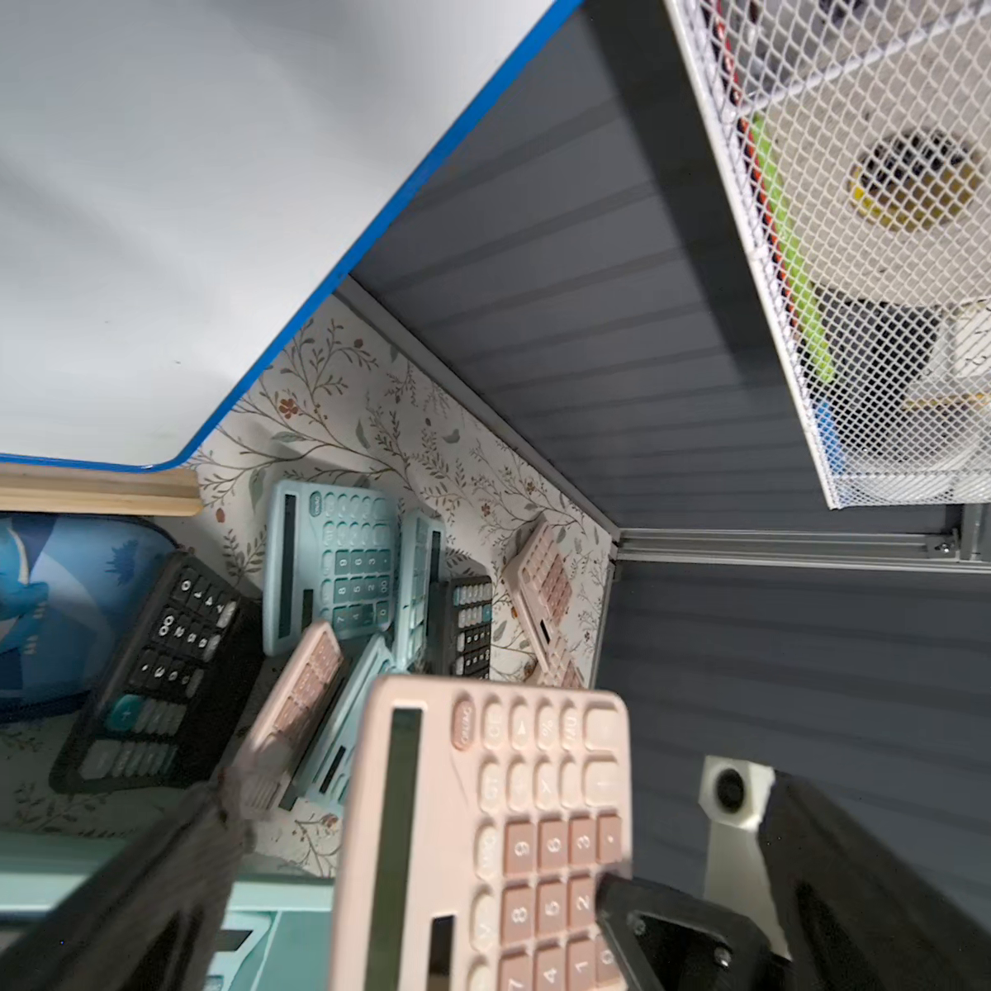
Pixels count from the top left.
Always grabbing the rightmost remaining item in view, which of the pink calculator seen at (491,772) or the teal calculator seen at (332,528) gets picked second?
The teal calculator
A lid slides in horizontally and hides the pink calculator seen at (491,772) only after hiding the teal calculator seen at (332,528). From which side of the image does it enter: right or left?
Left
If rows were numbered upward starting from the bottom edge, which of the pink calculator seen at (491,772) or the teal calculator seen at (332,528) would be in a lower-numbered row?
The pink calculator
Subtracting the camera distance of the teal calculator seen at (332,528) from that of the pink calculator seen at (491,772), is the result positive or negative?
Negative
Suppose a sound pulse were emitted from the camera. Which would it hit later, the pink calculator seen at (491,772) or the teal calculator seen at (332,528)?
The teal calculator
